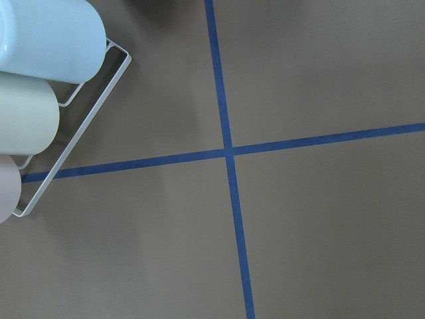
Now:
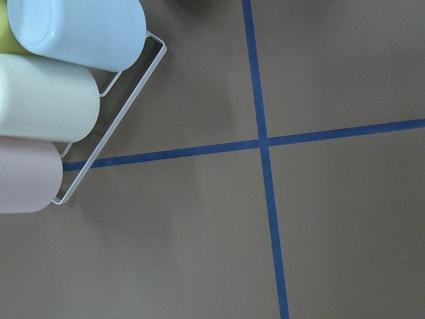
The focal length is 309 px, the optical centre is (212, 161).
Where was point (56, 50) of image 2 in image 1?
[10, 64]
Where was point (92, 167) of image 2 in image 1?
[55, 177]
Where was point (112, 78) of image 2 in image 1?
[74, 89]
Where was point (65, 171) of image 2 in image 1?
[26, 183]
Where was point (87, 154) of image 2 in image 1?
[50, 165]
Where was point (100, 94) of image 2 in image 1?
[61, 105]
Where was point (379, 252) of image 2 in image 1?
[339, 256]
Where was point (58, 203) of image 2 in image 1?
[20, 215]
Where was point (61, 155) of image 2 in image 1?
[20, 167]
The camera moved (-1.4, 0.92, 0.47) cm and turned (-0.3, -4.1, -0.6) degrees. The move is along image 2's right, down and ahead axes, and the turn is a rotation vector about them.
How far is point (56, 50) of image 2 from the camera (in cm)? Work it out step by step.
In image 1: (10, 64)
Lens distortion: small
With the camera's turn undone = (10, 64) rotated by (0.3, 4.1, 0.6) degrees = (41, 64)
Parallax in x = 41 - 56 = -15 px
Pixels from centre = 41 - 212 = -171 px
Depth = (focal length × move right - pixels from centre × move ahead) / parallax = (309 × (-1.4) - (-171) × 0.47) / (-15) = (-432.6 - (-80.37)) / (-15) = -352.23 / (-15) = 23.5 cm
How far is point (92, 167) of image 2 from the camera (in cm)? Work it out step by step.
In image 1: (55, 177)
Lens distortion: small
With the camera's turn undone = (55, 177) rotated by (0.3, 4.1, 0.6) degrees = (82, 173)
Parallax in x = 82 - 92 = -10 px
Pixels from centre = 82 - 212 = -130 px
Depth = (focal length × move right - pixels from centre × move ahead) / parallax = (309 × (-1.4) - (-130) × 0.47) / (-10) = (-432.6 - (-61.1)) / (-10) = -371.5 / (-10) = 37.1 cm
